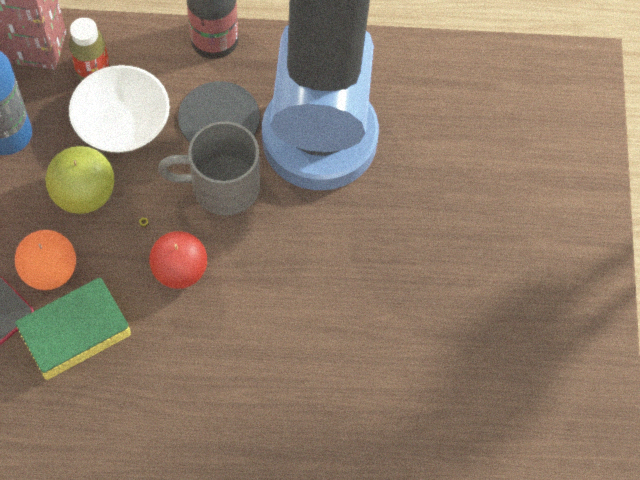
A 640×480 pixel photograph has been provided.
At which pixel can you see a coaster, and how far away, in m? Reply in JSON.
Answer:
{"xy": [217, 108], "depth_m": 1.621}

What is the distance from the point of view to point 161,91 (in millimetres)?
1600

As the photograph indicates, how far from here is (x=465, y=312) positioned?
152.2 cm

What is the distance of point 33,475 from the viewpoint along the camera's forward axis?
56.32 inches

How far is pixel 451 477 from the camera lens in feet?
4.73

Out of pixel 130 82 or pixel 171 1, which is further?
pixel 171 1

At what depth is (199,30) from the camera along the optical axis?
1.61 metres

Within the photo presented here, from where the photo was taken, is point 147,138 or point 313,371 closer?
point 313,371

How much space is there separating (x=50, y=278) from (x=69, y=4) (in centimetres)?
140.8

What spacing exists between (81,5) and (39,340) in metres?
1.44

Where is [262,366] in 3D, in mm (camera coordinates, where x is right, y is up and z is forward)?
(-63, -139, 1489)

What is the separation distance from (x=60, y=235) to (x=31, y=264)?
4.8 centimetres

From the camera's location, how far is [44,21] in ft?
5.11

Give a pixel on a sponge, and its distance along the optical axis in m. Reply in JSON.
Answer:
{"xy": [73, 328], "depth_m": 1.471}

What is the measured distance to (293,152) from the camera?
156.3 cm

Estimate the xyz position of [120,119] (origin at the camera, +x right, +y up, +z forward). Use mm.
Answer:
(-238, 144, 1612)

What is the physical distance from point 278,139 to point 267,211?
8.5 cm

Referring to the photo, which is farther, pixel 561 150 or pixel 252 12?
pixel 252 12

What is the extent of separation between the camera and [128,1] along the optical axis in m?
2.77
